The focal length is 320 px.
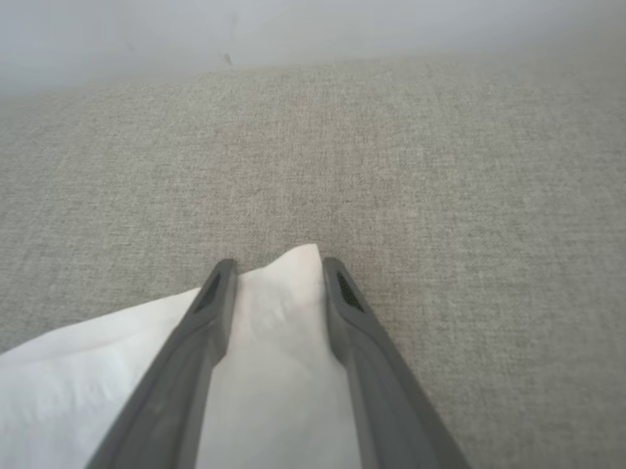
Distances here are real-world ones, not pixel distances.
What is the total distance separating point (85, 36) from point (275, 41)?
0.447 ft

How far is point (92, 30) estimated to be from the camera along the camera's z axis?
210 millimetres

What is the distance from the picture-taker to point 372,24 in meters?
0.228

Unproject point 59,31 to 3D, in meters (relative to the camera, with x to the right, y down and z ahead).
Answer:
(-0.179, -0.144, 0.207)

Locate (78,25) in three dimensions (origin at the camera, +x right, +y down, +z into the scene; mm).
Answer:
(-163, -146, 206)

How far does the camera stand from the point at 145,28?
0.213 metres

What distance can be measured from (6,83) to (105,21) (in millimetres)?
114

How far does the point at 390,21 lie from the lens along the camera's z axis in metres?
0.227

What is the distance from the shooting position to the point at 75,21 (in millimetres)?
203

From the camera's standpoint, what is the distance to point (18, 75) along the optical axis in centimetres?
23.0

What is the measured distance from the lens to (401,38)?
0.791 feet

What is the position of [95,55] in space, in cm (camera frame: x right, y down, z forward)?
(-16.3, -13.5, 22.5)

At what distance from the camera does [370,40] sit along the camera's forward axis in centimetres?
23.7

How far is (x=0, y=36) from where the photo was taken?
20.3cm

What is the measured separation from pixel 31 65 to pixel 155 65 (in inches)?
3.78
